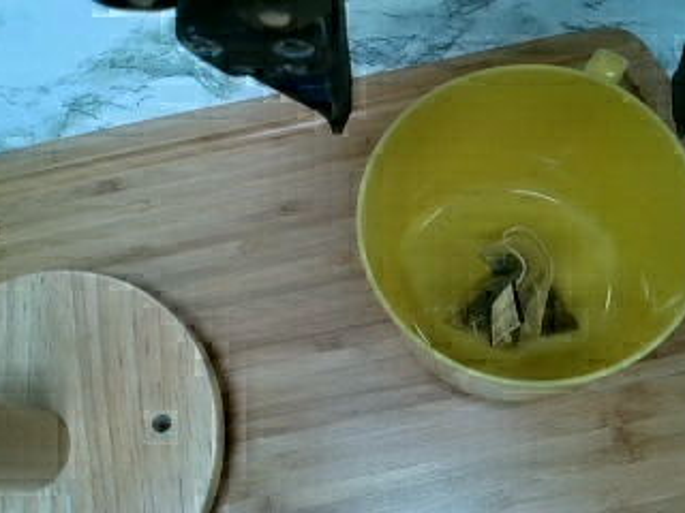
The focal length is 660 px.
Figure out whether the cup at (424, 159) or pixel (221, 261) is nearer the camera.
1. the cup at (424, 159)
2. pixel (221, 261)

1.

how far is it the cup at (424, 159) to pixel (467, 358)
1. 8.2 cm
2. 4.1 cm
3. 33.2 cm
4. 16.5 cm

1.

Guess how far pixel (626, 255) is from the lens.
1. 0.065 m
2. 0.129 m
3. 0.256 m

3.

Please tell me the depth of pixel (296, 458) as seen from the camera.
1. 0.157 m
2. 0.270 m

2.

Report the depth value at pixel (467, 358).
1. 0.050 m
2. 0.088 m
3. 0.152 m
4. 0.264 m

4.

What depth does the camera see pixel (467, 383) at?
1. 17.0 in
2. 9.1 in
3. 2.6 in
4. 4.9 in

2.

